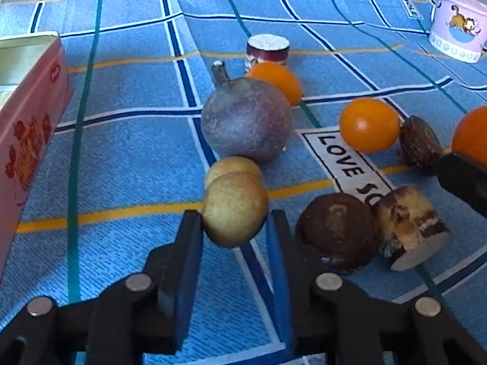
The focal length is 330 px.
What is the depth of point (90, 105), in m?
0.213
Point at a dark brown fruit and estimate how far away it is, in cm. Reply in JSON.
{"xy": [337, 228], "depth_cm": 12.4}
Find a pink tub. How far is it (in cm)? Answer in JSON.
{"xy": [459, 31], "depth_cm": 35.0}
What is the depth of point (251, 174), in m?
0.127
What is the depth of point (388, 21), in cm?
42.9
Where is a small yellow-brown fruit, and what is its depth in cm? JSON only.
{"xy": [233, 210], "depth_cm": 11.3}
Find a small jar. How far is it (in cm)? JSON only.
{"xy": [268, 50], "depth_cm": 24.0}
